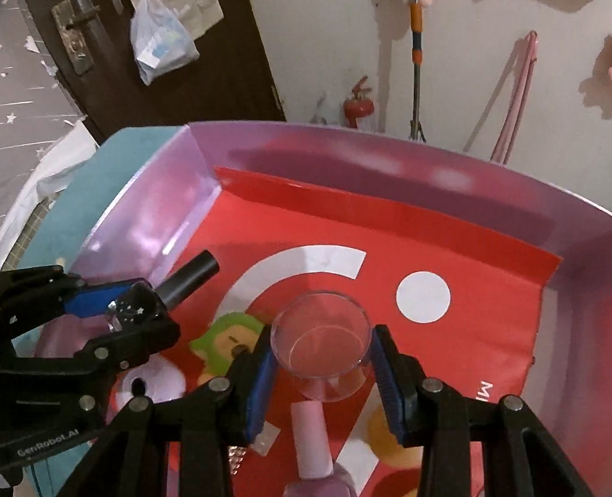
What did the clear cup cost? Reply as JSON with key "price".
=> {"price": "can't tell from the photo"}
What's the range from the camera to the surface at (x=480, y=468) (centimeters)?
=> 9.0
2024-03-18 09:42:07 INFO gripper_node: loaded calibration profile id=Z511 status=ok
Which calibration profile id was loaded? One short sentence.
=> The loaded calibration profile id was Z511.
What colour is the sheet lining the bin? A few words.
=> Bright red
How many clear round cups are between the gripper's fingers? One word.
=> One
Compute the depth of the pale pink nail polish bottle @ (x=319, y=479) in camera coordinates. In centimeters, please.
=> 9.8
